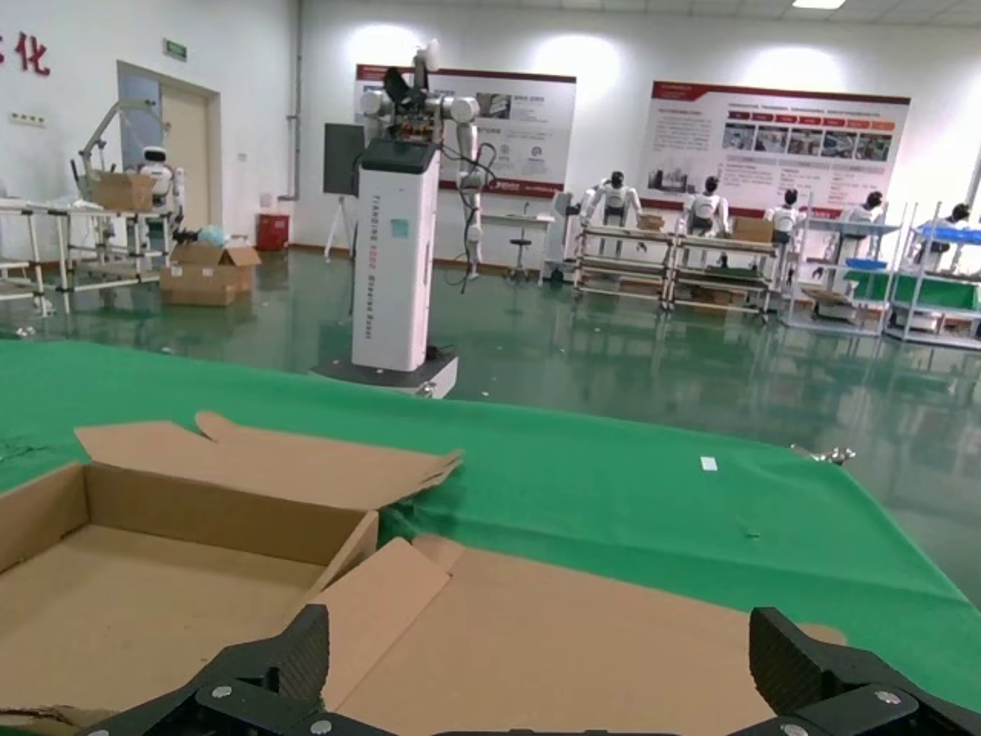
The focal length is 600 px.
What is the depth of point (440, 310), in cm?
511.5
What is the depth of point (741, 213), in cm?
632.0
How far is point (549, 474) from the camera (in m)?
0.646
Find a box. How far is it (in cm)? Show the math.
Pixel: (203, 276)
Opposite edges: (162, 273), (253, 276)
Apparent size = √((253 - 162)² + (276 - 273)²) = 91 px
Real size ≈ 70.9 cm
Distance = focal length × real size / apparent size = 600 × 70.9 / 91 = 467.5 cm
